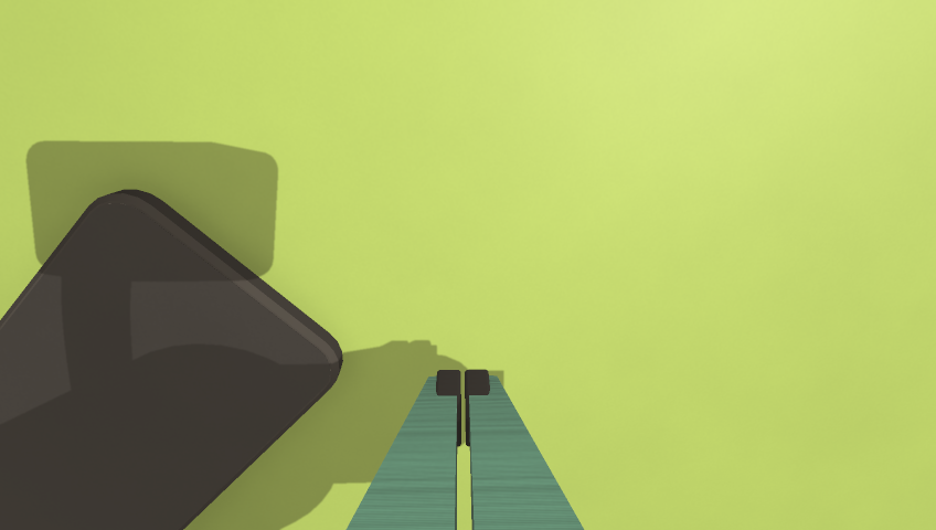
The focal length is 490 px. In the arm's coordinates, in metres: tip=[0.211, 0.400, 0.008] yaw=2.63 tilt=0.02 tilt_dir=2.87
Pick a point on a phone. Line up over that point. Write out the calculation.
Phone: at (145, 373)
Where the gripper would land: (459, 326)
Error right in the image ≈ -0.084 m
Error up in the image ≈ -0.007 m
Image right, in the arm's axes = (cos(yaw), sin(yaw)) = (cos(2.63), sin(2.63)) = (-0.872, 0.490)
Image up, in the arm's axes = (-sin(yaw), cos(yaw)) = (-0.490, -0.872)
Move = error right × image right + error up × image up = -0.084 × (-0.872, 0.490) + (-0.007) × (-0.490, -0.872) = (0.077, -0.035) m
Target = tip + move = (0.211, 0.400) + (0.077, -0.035) = (0.288, 0.365) m
Length of the move = √(0.077² + (-0.035)²) = 0.085 m
Already lined up (within 0.02 m)? 0.085 ≥ 0.02, so no
